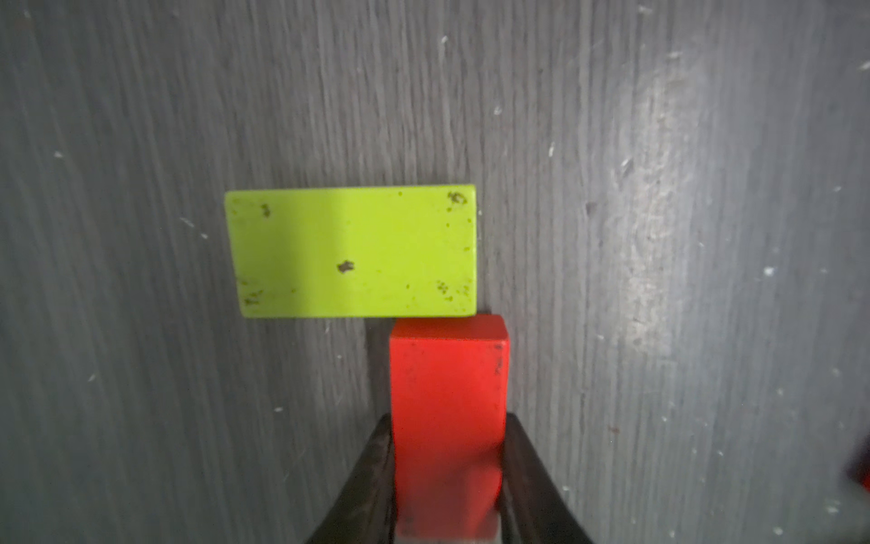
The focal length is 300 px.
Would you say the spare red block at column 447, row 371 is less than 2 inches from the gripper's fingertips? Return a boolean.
True
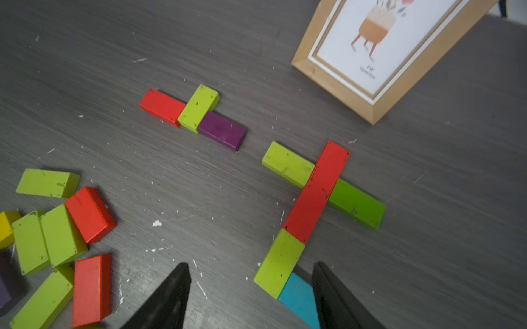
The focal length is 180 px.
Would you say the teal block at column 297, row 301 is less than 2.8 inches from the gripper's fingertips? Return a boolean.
False
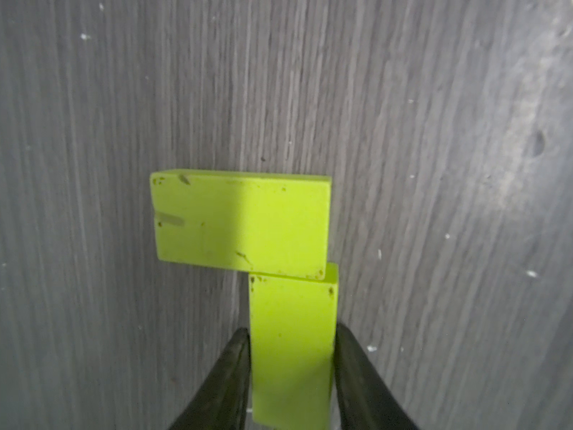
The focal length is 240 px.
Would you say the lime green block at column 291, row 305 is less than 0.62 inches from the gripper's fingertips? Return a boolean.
False
